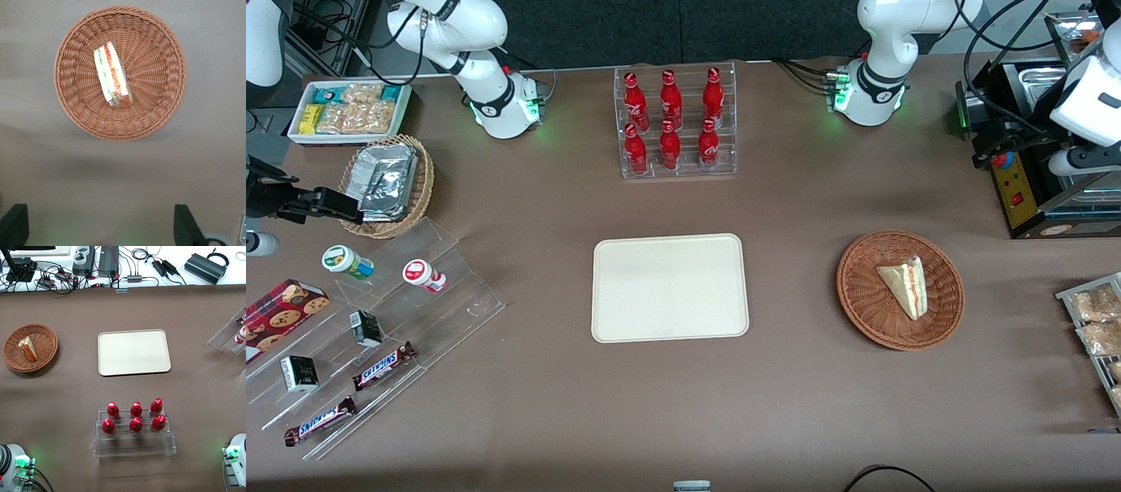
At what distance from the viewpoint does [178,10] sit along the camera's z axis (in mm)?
572

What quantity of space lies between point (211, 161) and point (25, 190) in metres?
0.506

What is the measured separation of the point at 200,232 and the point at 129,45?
51.5 cm

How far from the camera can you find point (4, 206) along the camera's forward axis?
0.686 meters

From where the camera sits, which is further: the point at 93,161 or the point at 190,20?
the point at 93,161

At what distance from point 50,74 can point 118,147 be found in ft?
0.822

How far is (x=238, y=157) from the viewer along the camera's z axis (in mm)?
643

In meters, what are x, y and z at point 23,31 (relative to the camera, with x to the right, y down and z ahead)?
(-0.234, -0.216, 0.589)

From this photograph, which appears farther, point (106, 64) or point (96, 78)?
point (96, 78)

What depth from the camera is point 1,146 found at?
2.130ft

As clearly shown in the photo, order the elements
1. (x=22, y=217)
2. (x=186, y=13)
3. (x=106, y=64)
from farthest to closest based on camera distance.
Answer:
(x=186, y=13), (x=106, y=64), (x=22, y=217)

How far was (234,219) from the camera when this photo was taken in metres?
0.679

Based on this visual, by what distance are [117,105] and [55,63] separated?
0.550ft

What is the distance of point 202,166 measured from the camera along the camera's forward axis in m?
0.649

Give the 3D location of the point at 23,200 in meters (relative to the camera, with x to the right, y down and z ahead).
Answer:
(-0.275, 0.214, 0.681)

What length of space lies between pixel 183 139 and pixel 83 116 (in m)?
0.259

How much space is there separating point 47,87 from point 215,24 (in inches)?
16.72

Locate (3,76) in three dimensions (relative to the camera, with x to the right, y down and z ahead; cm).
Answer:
(-29.5, -11.4, 61.1)

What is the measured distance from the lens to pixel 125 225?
0.691 metres

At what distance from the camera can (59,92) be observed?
1.844ft

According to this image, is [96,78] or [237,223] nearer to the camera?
[96,78]

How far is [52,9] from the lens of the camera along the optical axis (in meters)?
0.577

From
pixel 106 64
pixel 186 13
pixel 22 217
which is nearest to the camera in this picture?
pixel 22 217
